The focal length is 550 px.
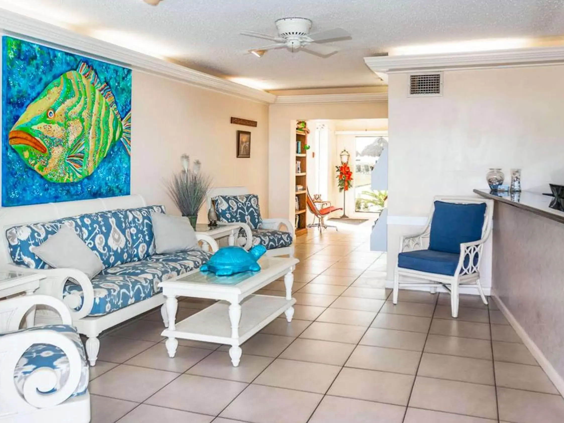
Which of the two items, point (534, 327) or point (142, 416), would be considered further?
point (534, 327)

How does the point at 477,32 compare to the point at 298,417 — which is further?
the point at 477,32

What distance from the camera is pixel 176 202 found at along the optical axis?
6.00m

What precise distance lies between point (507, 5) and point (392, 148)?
6.32ft

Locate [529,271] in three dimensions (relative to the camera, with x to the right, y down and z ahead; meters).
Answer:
(1.78, 0.43, 3.92)

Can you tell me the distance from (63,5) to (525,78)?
412cm

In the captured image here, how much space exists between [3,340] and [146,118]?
3.82 m

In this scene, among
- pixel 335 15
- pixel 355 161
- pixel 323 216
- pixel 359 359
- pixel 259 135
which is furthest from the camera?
pixel 355 161

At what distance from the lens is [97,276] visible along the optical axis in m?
3.90

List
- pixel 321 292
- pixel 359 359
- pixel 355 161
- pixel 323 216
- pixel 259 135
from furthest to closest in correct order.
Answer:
pixel 355 161, pixel 323 216, pixel 259 135, pixel 321 292, pixel 359 359

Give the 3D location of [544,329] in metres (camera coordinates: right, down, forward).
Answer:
(1.66, 0.74, 3.46)

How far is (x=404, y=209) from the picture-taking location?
5.67m

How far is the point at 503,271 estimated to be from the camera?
4.84 meters

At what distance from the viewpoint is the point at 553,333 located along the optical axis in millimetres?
3252

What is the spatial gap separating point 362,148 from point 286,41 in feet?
29.1

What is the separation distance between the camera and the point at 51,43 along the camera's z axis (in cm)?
420

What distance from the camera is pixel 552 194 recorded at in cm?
483

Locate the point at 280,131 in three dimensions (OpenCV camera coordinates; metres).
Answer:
(-0.02, -1.29, 8.80)

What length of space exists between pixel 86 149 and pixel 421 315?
3.21 meters

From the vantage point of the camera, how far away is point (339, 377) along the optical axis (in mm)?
3251

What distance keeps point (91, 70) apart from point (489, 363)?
392 centimetres

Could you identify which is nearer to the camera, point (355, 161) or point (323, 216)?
point (323, 216)

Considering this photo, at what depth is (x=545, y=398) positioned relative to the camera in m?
2.96
